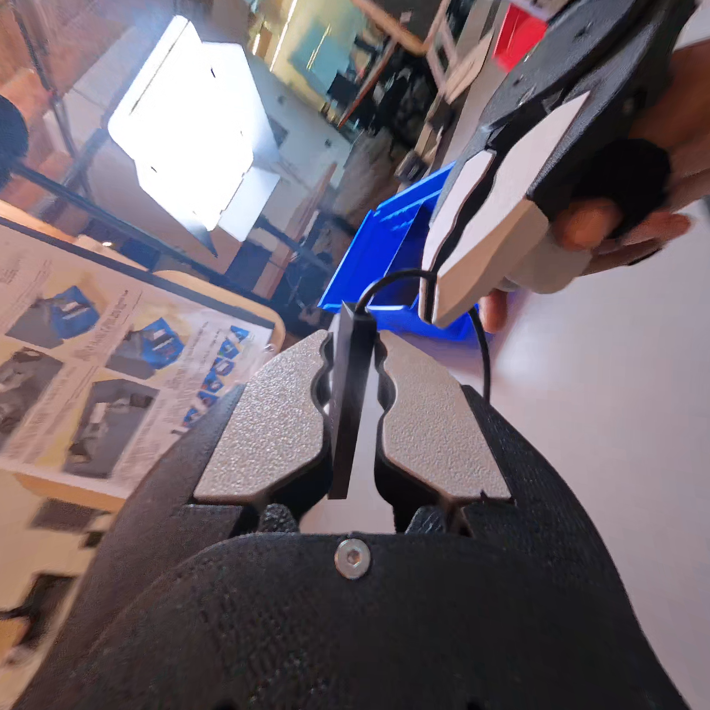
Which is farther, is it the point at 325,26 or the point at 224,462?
the point at 325,26

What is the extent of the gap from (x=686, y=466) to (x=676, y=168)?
17.1 cm

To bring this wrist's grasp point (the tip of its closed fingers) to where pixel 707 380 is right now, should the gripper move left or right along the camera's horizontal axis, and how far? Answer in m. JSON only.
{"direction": "right", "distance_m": 0.227}

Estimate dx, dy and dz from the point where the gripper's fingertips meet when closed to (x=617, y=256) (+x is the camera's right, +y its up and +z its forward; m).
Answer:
(0.141, 0.044, 0.016)

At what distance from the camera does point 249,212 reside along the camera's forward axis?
2.218 feet

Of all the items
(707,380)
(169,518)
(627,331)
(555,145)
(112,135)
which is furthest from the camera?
(112,135)

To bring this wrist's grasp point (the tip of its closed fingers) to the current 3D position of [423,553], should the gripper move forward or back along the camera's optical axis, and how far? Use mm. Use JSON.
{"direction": "back", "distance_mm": 94}

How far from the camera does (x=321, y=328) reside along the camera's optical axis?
245.4cm

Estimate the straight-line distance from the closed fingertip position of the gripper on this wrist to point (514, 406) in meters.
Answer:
0.216

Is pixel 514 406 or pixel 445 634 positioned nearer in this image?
pixel 445 634

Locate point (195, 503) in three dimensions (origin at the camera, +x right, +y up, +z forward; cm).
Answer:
(-3.3, -3.1, 6.2)

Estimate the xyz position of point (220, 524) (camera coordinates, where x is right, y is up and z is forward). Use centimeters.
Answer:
(-2.6, -3.3, 5.8)

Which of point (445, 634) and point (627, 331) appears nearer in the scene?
point (445, 634)

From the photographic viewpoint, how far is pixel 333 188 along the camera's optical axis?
215.5 centimetres

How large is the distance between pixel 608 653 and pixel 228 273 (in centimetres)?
215.1

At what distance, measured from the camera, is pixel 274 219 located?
15.240 ft

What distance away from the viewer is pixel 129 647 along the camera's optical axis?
0.041 metres

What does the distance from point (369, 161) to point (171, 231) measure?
3007 millimetres

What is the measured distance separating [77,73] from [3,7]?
0.745 m

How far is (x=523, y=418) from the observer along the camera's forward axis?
0.898 ft

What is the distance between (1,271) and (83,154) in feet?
15.183

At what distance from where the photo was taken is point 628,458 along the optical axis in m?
0.205

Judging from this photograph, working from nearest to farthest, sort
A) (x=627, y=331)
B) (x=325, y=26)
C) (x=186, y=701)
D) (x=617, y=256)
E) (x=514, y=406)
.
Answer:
(x=186, y=701)
(x=617, y=256)
(x=627, y=331)
(x=514, y=406)
(x=325, y=26)

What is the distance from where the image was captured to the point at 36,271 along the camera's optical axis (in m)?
0.418

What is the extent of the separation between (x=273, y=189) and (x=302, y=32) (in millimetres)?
5900

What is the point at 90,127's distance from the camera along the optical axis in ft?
11.332

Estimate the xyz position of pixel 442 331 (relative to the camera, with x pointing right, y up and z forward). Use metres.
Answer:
(0.105, 0.028, 0.359)
